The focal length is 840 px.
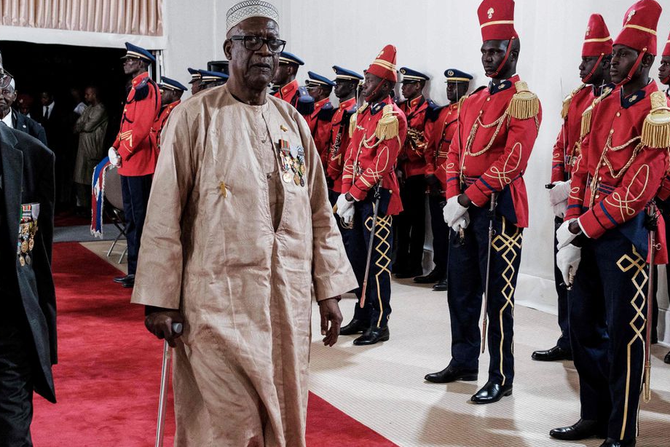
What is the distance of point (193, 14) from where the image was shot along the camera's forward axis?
1135 centimetres

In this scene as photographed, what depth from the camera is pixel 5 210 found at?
2.39m

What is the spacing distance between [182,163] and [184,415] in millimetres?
756

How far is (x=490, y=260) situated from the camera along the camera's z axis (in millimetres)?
4285

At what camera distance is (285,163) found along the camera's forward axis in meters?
2.64

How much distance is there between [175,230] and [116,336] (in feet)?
11.4

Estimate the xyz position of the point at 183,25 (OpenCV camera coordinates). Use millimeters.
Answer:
(-2004, -2627, 11333)

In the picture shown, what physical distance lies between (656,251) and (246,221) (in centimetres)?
232

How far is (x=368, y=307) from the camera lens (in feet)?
19.5

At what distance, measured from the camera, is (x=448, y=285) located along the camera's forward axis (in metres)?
4.66

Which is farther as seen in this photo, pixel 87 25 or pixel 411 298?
pixel 87 25

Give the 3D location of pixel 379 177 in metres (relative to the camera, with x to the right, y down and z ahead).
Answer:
(0.29, -0.29, 5.45)

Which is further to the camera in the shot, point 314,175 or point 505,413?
point 505,413

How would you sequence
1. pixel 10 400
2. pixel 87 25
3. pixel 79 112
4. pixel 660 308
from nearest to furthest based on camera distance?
pixel 10 400 < pixel 660 308 < pixel 87 25 < pixel 79 112

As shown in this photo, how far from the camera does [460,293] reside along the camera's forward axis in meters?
4.57

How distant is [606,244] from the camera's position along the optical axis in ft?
11.4

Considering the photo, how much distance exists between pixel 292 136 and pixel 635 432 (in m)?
2.06

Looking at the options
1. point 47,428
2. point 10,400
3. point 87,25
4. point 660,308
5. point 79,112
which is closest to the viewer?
point 10,400

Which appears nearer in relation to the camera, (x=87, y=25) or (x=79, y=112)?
(x=87, y=25)

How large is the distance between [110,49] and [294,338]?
12.0 m

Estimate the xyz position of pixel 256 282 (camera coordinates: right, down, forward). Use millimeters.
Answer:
(-232, 174, 2510)

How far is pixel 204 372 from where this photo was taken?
2.48m

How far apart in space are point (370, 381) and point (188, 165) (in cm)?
250
